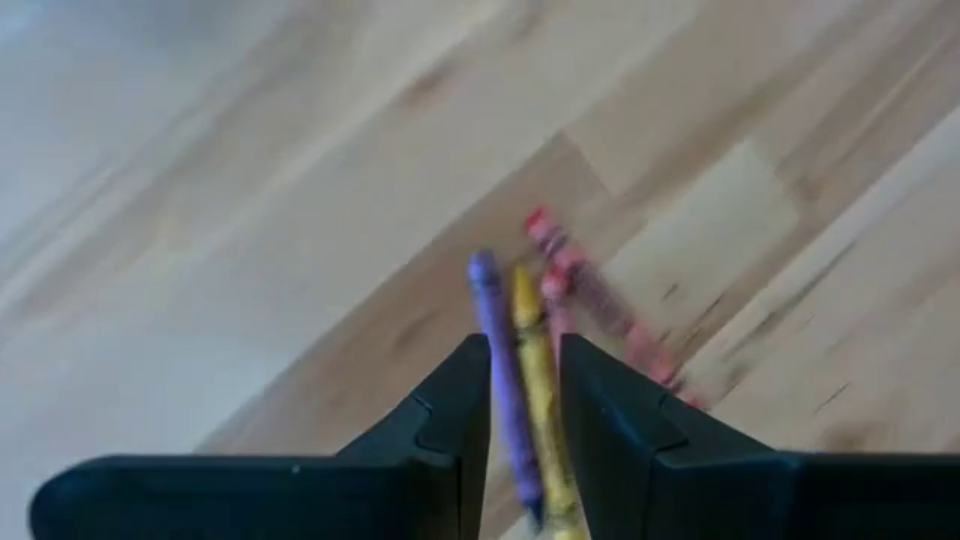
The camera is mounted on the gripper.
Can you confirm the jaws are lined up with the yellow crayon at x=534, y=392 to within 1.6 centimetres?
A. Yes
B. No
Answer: B
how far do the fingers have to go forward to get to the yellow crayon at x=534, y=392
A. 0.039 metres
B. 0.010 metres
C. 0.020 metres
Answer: A
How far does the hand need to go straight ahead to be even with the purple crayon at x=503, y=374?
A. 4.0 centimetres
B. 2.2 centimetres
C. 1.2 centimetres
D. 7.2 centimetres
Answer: A
